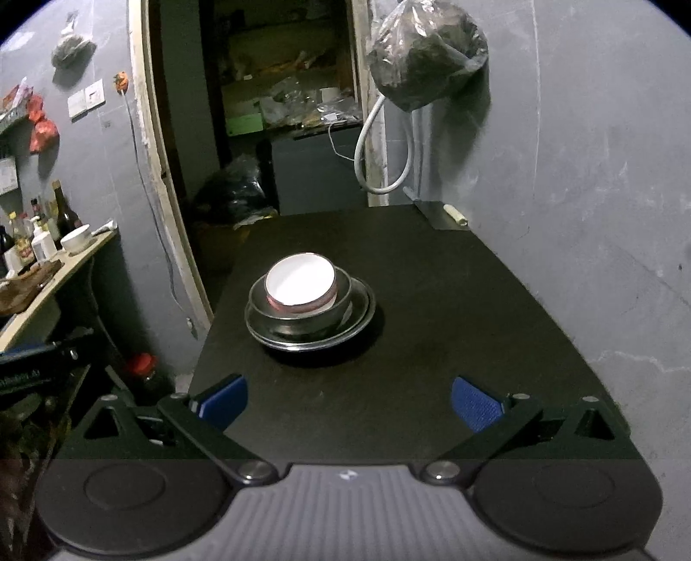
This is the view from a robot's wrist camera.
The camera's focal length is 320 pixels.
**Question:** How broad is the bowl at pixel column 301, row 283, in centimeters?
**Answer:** 8.7 centimeters

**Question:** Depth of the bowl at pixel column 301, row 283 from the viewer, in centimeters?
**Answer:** 37.9 centimeters

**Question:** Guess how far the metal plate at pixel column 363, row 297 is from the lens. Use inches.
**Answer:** 16.3 inches

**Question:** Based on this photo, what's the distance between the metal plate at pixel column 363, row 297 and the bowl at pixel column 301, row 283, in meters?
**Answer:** 0.084 meters

